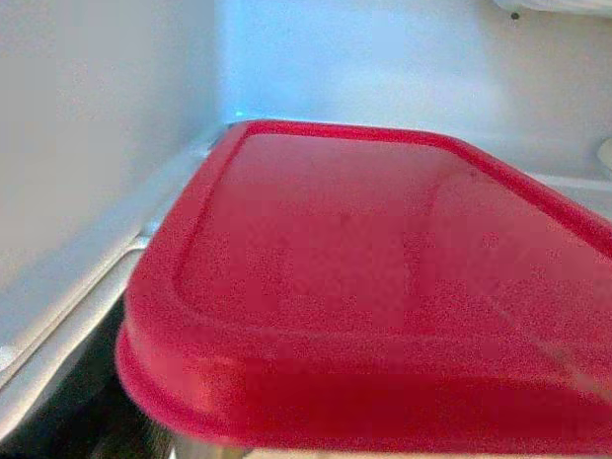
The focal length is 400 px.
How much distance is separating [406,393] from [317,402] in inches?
0.83

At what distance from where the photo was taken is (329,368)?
0.09 meters

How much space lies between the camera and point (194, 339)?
7.4cm

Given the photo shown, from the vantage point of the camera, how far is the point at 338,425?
0.10 meters

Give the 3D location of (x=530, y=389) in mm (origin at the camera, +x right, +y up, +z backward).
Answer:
(56, -40, -99)

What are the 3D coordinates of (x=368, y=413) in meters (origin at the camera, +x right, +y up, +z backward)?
(0.015, -0.044, -0.095)

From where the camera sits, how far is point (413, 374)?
0.221 feet

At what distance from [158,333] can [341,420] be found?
5.1cm

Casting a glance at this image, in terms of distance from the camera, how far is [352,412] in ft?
0.31

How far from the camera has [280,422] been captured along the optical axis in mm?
95

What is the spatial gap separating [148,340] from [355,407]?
1.99 inches

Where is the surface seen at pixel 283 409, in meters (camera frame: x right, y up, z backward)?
(-0.005, -0.043, -0.094)

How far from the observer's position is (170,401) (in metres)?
0.09

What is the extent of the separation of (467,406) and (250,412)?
0.05 meters

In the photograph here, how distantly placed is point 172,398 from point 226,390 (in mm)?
12

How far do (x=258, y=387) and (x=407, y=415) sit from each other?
0.04 meters

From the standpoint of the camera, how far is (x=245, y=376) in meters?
0.09

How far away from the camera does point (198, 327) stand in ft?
0.26
